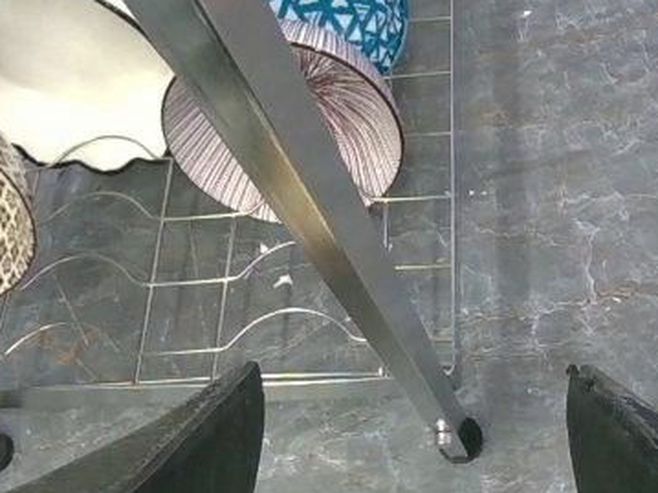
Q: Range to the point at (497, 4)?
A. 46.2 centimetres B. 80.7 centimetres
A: A
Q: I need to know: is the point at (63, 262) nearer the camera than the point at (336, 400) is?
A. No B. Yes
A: A
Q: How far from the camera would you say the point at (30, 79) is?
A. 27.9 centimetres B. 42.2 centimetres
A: B
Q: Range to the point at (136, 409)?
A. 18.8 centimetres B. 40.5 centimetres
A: B
